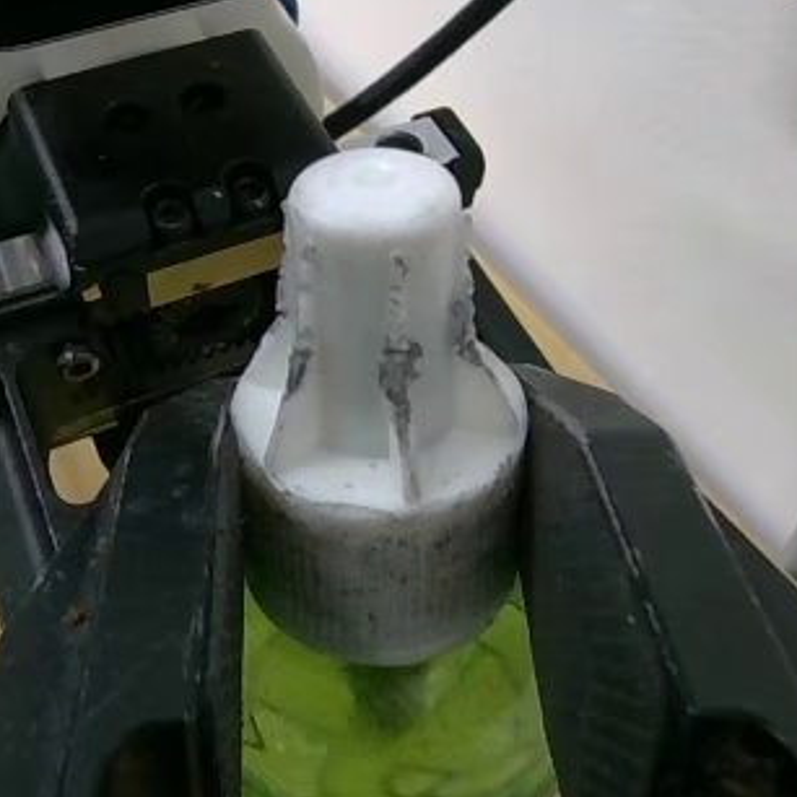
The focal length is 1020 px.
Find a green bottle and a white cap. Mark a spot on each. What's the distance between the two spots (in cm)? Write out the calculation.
Green bottle: at (398, 782), depth ~ 10.3 cm
White cap: at (380, 429), depth ~ 8.3 cm
Gap across the image ~ 3.9 cm
Depth gap = 10.3 - 8.3 = 2.0 cm
Total distance = sqrt(gap across the image**2 + depth gap**2) = sqrt(3.9**2 + 2.0**2) = 4.4 cm
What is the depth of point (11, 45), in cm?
12.0
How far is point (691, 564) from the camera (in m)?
0.067
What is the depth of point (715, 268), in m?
0.330
